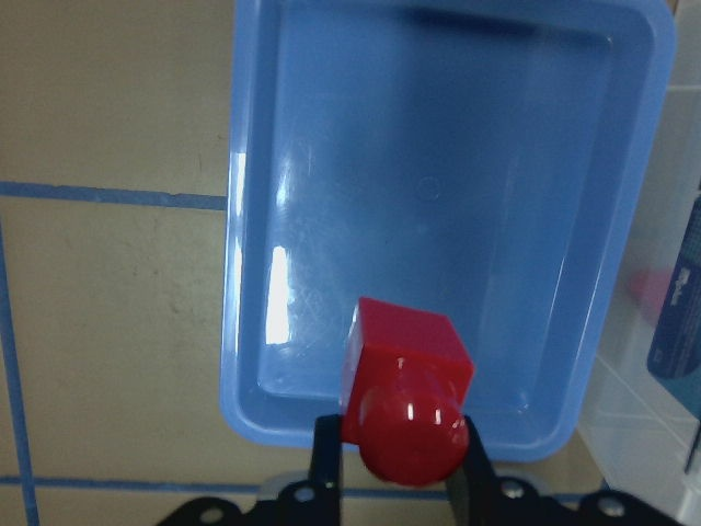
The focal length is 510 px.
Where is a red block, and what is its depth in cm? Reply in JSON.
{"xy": [408, 369], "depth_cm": 14.7}
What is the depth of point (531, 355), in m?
0.362
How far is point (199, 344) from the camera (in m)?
0.365
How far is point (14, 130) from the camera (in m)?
0.312
